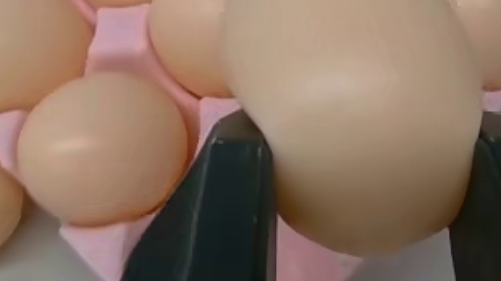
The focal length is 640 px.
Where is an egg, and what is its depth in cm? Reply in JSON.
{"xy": [351, 86], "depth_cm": 8.3}
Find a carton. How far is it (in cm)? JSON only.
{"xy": [110, 46], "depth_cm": 16.6}
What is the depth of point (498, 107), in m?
0.167
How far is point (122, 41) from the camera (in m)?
0.167
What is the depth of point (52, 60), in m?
0.166
